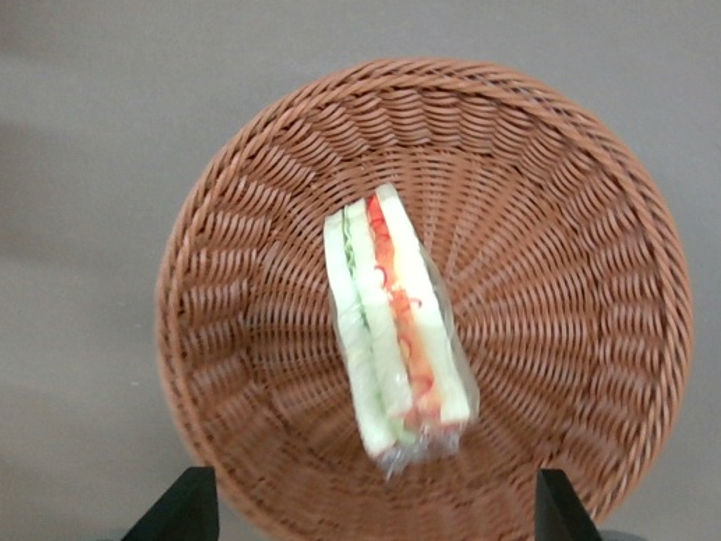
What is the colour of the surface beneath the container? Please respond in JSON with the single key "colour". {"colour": "grey"}
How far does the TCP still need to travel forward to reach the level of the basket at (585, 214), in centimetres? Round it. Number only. 16
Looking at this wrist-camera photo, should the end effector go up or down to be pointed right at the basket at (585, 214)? up
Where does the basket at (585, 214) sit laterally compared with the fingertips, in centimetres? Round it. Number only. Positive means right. +11
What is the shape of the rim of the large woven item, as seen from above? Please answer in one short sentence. The rim is round.
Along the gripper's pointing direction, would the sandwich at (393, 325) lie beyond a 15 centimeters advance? Nope.
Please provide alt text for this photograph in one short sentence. A wrapped sandwich lies in a brown wicker basket, viewed from above.
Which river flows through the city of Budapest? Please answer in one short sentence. The Danube flows through Budapest.
